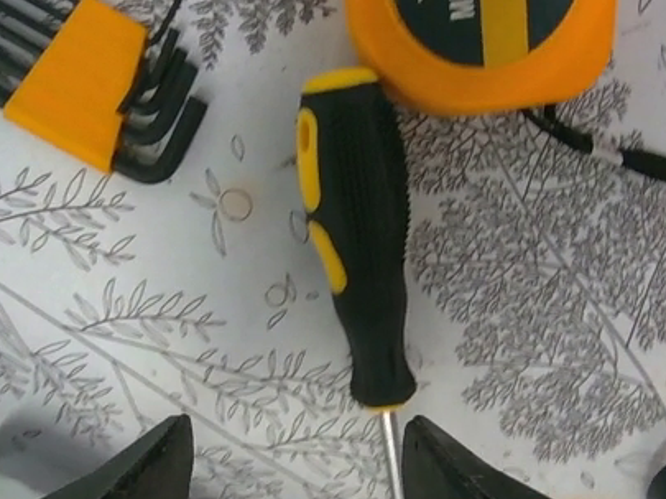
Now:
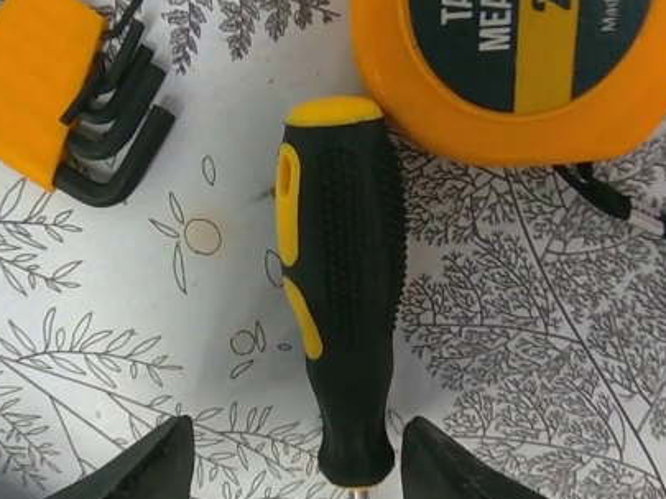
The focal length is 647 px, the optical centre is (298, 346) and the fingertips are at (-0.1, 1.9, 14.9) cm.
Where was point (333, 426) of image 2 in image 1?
[361, 353]
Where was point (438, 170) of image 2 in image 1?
[428, 129]
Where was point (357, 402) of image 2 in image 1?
[380, 327]
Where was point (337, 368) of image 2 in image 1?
[361, 296]
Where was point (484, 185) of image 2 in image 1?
[468, 138]
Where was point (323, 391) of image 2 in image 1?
[350, 322]
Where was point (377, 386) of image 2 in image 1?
[395, 314]
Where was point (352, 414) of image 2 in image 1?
[376, 339]
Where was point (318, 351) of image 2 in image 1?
[342, 283]
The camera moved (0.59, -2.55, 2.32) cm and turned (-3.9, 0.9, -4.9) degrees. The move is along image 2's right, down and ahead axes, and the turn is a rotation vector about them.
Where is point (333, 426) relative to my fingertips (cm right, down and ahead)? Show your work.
In image 1: (361, 353)
Lens distortion: small
With the camera's turn undone = (361, 353) rotated by (3.9, -0.9, 4.9) degrees = (352, 314)
Disparity in y = 314 - 426 = -112 px
Pixels from centre = 314 - 346 = -32 px
Depth = (focal length * move down - pixels from centre * move ahead) / disparity = (647 * (-2.55) - (-32) * 2.32) / (-112) = (-1649.85 - (-74.24)) / (-112) = -1575.61 / (-112) = 14.1 cm
Right of the camera = (x - centre x) * depth / focal length = (333 - 298) * 14.1 / 647 = 0.8 cm
Down from the camera = (y - centre y) * depth / focal length = (426 - 346) * 14.1 / 647 = 1.7 cm
Offset = (right, down, depth) - fingertips = (0.8, 1.7, 14.1) - (-0.1, 1.9, 14.9) = (0.9, -0.2, -0.8) cm
Would closing now pinch that exact spot? yes
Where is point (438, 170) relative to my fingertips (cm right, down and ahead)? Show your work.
In image 1: (428, 129)
Lens distortion: small
With the camera's turn undone = (428, 129) rotated by (3.9, -0.9, 4.9) degrees = (441, 92)
Disparity in y = 92 - 170 = -78 px
Pixels from centre = 92 - 346 = -254 px
Depth = (focal length * move down - pixels from centre * move ahead) / disparity = (647 * (-2.55) - (-254) * 2.32) / (-78) = (-1649.85 - (-589.28)) / (-78) = -1060.57 / (-78) = 13.6 cm
Right of the camera = (x - centre x) * depth / focal length = (438 - 298) * 13.6 / 647 = 2.9 cm
Down from the camera = (y - centre y) * depth / focal length = (170 - 346) * 13.6 / 647 = -3.7 cm
Offset = (right, down, depth) - fingertips = (2.9, -3.7, 13.6) - (-0.1, 1.9, 14.9) = (3.0, -5.6, -1.3) cm
Would closing now pinch that exact spot? no
